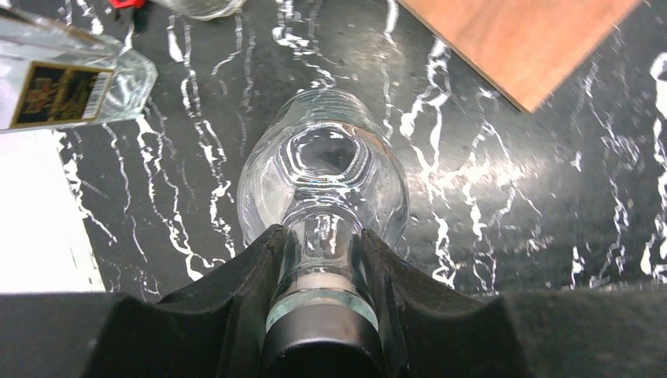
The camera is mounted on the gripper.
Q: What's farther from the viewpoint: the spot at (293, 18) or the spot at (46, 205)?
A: My answer is the spot at (46, 205).
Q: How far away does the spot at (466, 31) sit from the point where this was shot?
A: The spot at (466, 31) sits about 28 cm away.
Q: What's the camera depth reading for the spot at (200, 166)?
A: It's about 34 cm away.
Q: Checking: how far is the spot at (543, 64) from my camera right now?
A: Approximately 28 cm.
